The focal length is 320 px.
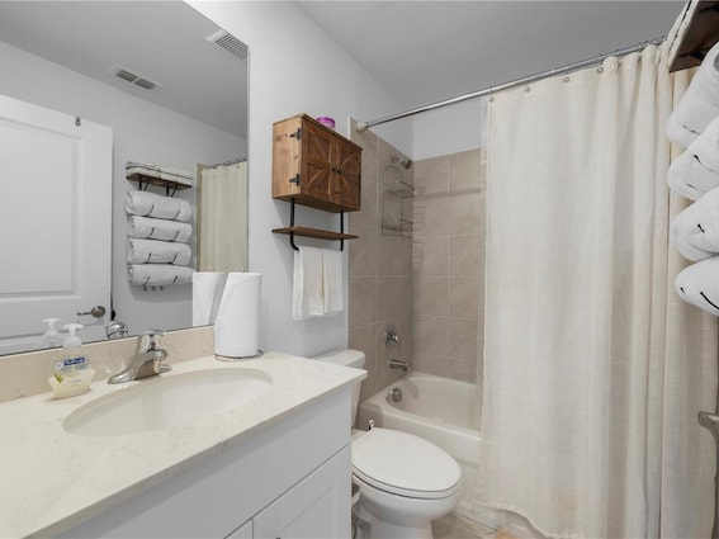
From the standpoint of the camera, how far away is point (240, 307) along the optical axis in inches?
43.5

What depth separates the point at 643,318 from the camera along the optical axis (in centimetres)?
111

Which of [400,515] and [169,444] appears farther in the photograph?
[400,515]

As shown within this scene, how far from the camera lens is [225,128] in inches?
47.8

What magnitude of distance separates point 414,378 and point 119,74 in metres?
2.21

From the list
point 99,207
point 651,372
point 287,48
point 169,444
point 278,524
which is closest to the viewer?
point 169,444

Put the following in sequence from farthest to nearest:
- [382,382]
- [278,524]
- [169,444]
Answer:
[382,382]
[278,524]
[169,444]

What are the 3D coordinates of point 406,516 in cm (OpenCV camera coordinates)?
(18, 92, 118)

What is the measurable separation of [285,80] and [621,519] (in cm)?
225

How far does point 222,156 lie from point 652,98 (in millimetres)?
1591

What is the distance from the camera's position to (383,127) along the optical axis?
7.02 ft

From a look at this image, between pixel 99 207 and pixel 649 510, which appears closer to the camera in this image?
pixel 99 207

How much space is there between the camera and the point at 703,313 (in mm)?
1026

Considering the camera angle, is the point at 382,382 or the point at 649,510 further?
the point at 382,382

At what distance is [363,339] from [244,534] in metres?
1.32

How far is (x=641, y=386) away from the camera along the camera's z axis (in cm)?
111

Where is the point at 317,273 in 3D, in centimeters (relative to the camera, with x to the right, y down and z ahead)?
(-19, 2, 151)

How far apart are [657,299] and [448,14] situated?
1543 mm

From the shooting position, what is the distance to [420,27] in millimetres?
1611

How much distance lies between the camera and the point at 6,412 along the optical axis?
28.0 inches

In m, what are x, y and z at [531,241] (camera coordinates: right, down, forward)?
(0.74, -0.12, 1.32)

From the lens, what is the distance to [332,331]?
1729 millimetres

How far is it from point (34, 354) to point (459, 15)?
6.69 ft
